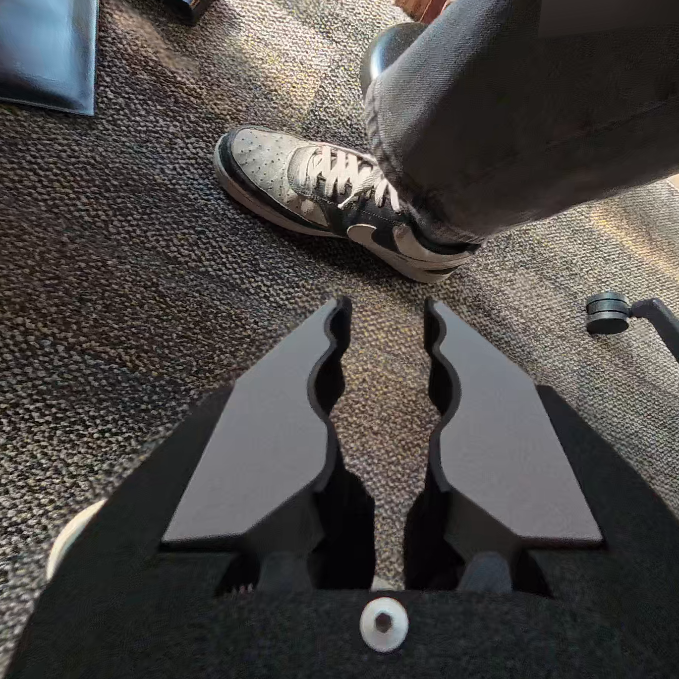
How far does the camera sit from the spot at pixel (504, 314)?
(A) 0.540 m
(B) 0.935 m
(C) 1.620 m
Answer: (A) 0.540 m
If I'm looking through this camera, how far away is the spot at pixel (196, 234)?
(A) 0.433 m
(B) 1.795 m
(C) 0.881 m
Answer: (A) 0.433 m
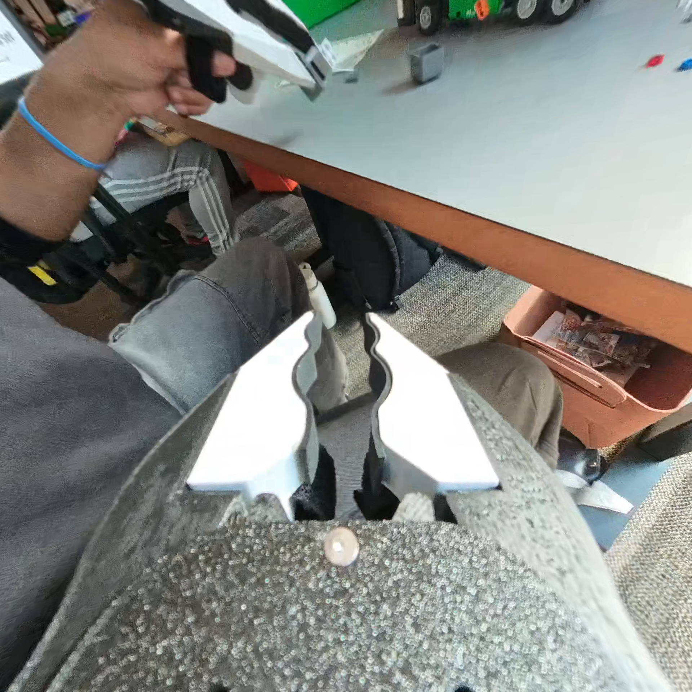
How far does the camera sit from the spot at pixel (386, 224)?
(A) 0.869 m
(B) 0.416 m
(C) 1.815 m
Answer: (A) 0.869 m
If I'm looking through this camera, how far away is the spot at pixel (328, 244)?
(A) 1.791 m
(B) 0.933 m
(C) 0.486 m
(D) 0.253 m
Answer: (B) 0.933 m
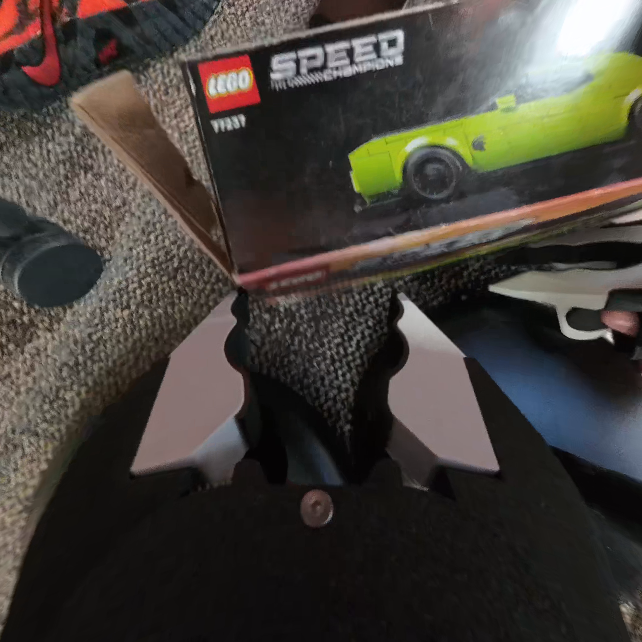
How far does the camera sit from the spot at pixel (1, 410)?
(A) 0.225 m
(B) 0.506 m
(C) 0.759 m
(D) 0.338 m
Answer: (A) 0.225 m
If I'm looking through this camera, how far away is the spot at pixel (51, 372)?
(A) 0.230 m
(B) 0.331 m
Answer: (A) 0.230 m
